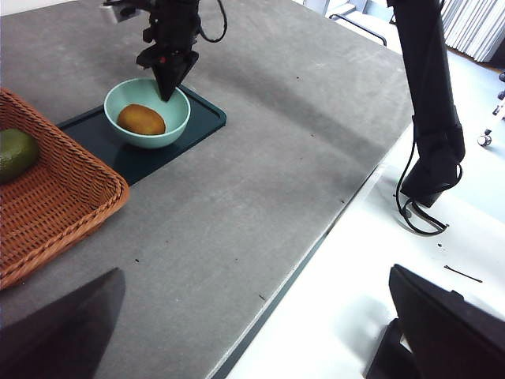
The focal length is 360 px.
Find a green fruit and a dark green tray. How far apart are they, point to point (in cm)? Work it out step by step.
Green fruit: at (18, 145), depth ≈ 44.6 cm
Dark green tray: at (90, 128), depth ≈ 56.7 cm
Offset in the image plane ≈ 5.3 cm
Depth offset = 56.7 - 44.6 = 12.1 cm
Straight-line distance = √(offset in the image plane² + depth offset²) = √(5.3² + 12.1²) = 13.2 cm
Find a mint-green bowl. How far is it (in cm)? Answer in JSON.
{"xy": [140, 91], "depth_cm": 56.4}
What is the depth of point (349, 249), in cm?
50.7
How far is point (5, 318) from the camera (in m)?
0.36
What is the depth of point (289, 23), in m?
0.98
